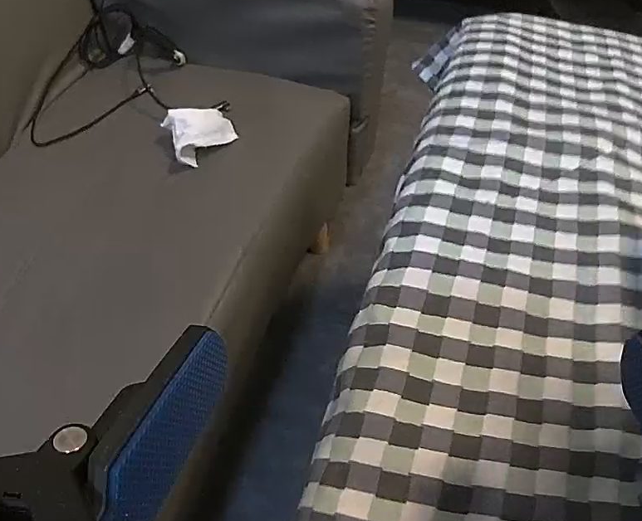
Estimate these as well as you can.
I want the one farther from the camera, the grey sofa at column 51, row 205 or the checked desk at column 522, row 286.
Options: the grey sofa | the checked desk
the grey sofa

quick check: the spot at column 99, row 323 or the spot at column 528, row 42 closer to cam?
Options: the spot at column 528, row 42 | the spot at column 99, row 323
the spot at column 528, row 42

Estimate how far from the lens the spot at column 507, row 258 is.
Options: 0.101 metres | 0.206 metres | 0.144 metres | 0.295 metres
0.206 metres

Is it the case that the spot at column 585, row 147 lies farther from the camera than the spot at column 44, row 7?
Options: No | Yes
No

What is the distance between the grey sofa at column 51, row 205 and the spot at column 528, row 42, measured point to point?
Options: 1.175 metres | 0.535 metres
0.535 metres

